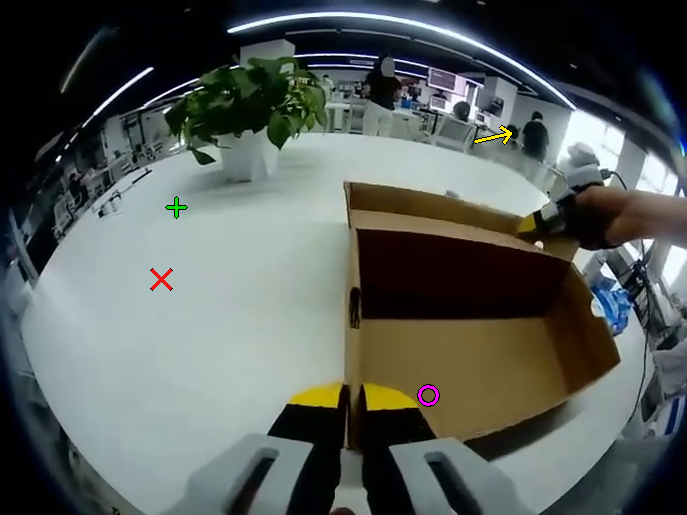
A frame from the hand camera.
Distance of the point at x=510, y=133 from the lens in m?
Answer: approx. 1.811 metres
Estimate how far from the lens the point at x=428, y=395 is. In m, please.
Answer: approx. 0.161 metres
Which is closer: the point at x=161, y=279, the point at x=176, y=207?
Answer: the point at x=161, y=279
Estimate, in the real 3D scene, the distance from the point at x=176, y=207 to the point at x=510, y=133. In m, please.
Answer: approx. 3.156 metres
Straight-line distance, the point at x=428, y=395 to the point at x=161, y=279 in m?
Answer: approx. 0.359 metres
